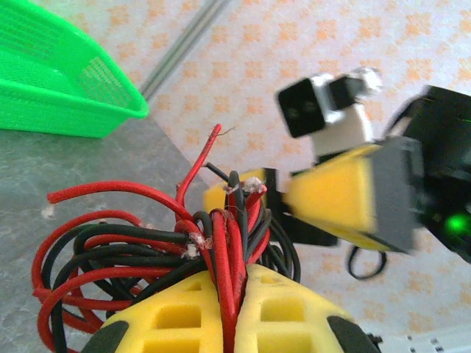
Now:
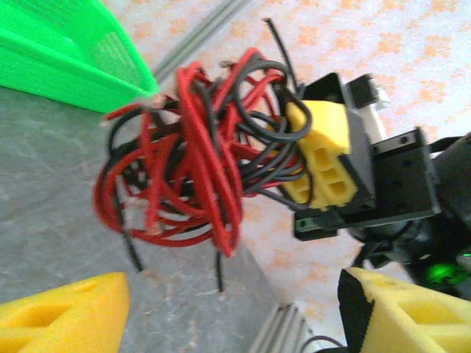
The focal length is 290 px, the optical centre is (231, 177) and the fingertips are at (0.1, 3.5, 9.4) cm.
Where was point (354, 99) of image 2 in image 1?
[333, 98]
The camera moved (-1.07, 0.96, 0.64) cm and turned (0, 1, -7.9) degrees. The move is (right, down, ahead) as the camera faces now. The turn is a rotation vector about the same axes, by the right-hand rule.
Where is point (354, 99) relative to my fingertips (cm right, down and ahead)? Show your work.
Match in image 1: (333, 98)
Lens distortion: small
Corrected for the turn = (333, 98) rotated by (0, -1, 7.9) degrees = (337, 113)
Disparity in x = 337 - 354 = -17 px
Pixels from centre = 337 - 231 = 106 px
Depth = (focal length × move right - pixels from centre × move ahead) / disparity = (290 × (-1.07) - 106 × 0.64) / (-17) = (-310.3 - 67.84) / (-17) = -378.14 / (-17) = 22.2 cm
Right of the camera = (x - centre x) × depth / focal length = (354 - 231) × 22.2 / 290 = 9.4 cm
Down from the camera = (y - centre y) × depth / focal length = (99 - 177) × 22.2 / 290 = -6.0 cm
Offset = (right, down, depth) - fingertips = (9.4, -6.0, 22.2) - (0.1, 3.5, 9.4) = (9.3, -9.5, 12.8) cm
Between the fingers? no
